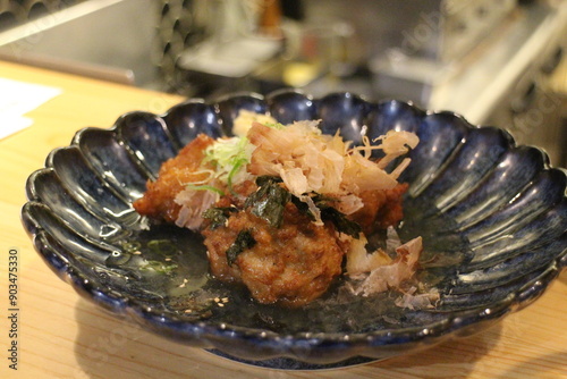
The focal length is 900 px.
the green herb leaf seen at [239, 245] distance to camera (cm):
33.7
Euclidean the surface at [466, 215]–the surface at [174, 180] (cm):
12.5
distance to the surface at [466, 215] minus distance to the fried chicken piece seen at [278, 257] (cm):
5.2
